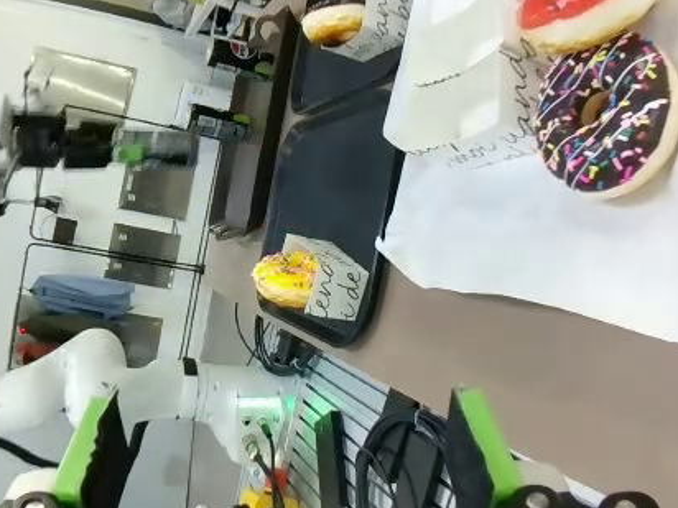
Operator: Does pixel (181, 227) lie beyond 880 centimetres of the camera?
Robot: Nope.
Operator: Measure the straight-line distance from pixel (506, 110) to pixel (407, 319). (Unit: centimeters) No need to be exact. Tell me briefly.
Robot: Somewhere around 21 centimetres.
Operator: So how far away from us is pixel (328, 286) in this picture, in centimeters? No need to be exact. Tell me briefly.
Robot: 56 centimetres from the camera.
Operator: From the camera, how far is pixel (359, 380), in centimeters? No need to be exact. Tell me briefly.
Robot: 86 centimetres or so.
